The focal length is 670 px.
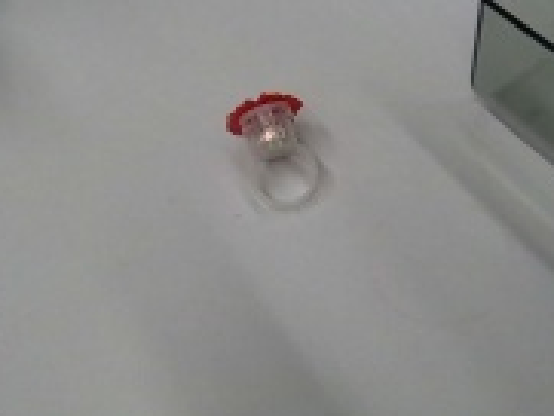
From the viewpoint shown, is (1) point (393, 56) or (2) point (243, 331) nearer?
(2) point (243, 331)

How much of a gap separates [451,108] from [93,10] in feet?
0.480

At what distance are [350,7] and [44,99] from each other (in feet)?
0.383

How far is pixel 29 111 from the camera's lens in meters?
0.243

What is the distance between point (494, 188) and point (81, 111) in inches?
5.63

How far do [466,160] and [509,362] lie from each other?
62mm

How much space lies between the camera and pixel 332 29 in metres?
0.238

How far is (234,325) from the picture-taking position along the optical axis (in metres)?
0.186

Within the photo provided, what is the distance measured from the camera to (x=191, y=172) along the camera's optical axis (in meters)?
0.216

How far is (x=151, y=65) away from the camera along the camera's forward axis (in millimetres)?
245

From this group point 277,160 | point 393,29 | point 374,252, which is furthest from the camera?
point 393,29

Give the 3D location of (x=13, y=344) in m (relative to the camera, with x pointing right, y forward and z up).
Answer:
(-0.080, 0.194, -0.041)

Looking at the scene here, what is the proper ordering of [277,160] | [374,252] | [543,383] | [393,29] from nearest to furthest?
[543,383] < [374,252] < [277,160] < [393,29]

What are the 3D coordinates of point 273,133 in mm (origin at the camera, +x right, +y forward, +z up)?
(-1, 201, 22)

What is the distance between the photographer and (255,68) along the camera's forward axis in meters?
0.235

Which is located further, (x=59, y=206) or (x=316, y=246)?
(x=59, y=206)

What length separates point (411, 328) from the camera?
0.177 metres

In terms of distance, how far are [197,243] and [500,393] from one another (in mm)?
94

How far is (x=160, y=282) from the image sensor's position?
19.7 centimetres

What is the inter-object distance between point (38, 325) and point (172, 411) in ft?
0.172

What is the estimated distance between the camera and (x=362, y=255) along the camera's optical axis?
0.191 meters

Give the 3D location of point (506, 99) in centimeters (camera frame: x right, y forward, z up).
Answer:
(6.5, 19.4, 3.1)

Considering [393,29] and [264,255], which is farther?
[393,29]
